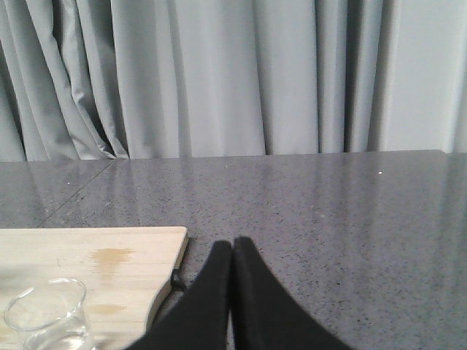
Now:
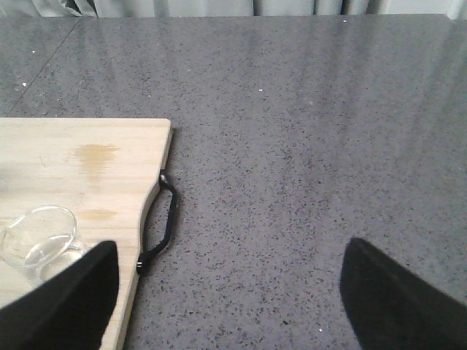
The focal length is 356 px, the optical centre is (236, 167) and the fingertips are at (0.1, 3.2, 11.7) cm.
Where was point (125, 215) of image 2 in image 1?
[133, 309]
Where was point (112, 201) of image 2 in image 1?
[122, 297]
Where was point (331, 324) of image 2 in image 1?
out of view
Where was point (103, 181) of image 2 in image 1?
[116, 279]
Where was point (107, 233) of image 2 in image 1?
[113, 327]
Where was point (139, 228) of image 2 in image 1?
[146, 322]
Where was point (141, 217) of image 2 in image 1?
[150, 312]
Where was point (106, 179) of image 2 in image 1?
[118, 277]
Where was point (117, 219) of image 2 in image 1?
[124, 313]
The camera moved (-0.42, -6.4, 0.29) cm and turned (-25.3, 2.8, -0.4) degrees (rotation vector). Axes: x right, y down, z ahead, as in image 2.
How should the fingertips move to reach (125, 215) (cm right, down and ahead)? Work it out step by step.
In image 1: (133, 309)
Lens distortion: small
Without the rotation = (133, 309) rotated by (25.3, -2.8, 0.4) degrees = (121, 145)
Parallax in y = 145 - 215 = -70 px
Pixels from centre = 145 - 167 = -22 px
Depth = (focal length * move down - pixels from centre * move ahead) / parallax = (356 * (-6.4) - (-22) * 0.29) / (-70) = (-2278.4 - (-6.38)) / (-70) = -2272.02 / (-70) = 32.5 cm
Right of the camera = (x - centre x) * depth / focal length = (125 - 236) * 32.5 / 356 = -10.1 cm
Down from the camera = (y - centre y) * depth / focal length = (215 - 167) * 32.5 / 356 = 4.4 cm
Offset = (right, down, depth) - fingertips = (-10.1, 4.4, 32.5) - (0.1, 3.2, 11.7) = (-10.2, 1.2, 20.8) cm
Is that point where the fingertips would close? no
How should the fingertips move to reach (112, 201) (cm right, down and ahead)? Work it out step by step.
In image 1: (122, 297)
Lens distortion: small
Without the rotation = (122, 297) rotated by (25.3, -2.8, 0.4) degrees = (109, 134)
Parallax in y = 134 - 201 = -67 px
Pixels from centre = 134 - 167 = -33 px
Depth = (focal length * move down - pixels from centre * move ahead) / parallax = (356 * (-6.4) - (-33) * 0.29) / (-67) = (-2278.4 - (-9.57)) / (-67) = -2268.83 / (-67) = 33.9 cm
Right of the camera = (x - centre x) * depth / focal length = (112 - 236) * 33.9 / 356 = -11.8 cm
Down from the camera = (y - centre y) * depth / focal length = (201 - 167) * 33.9 / 356 = 3.2 cm
Offset = (right, down, depth) - fingertips = (-11.8, 3.2, 33.9) - (0.1, 3.2, 11.7) = (-11.9, 0.0, 22.2) cm
Is that point where the fingertips would close? no
